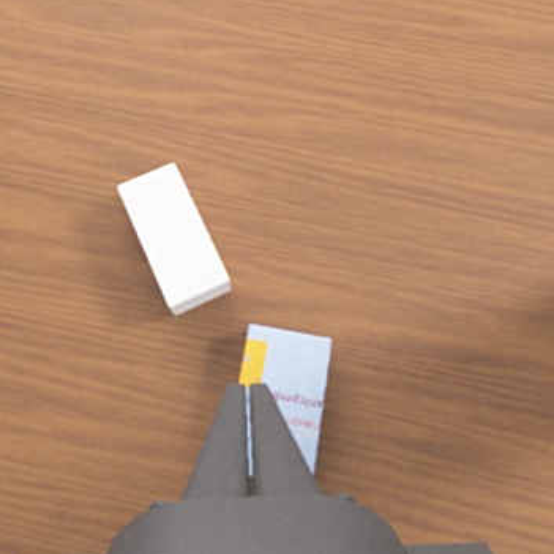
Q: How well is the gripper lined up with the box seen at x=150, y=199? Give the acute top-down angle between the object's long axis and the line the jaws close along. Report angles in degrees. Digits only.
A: 67
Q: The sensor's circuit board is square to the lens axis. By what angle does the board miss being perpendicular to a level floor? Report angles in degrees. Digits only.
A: 75
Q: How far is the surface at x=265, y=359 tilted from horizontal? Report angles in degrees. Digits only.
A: 0
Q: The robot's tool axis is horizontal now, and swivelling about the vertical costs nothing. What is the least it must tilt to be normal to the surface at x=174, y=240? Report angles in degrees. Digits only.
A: 90
